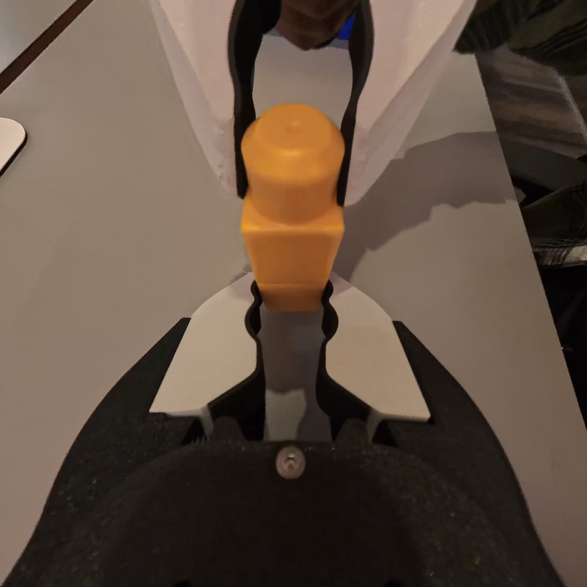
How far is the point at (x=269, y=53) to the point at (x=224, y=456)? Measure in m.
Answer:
0.474
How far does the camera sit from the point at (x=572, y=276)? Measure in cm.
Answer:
27.8
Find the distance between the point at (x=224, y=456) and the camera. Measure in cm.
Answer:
5.0
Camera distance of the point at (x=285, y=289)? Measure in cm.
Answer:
11.0
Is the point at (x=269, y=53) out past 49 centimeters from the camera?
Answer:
Nope
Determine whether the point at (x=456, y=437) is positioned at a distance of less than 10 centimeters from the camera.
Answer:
Yep
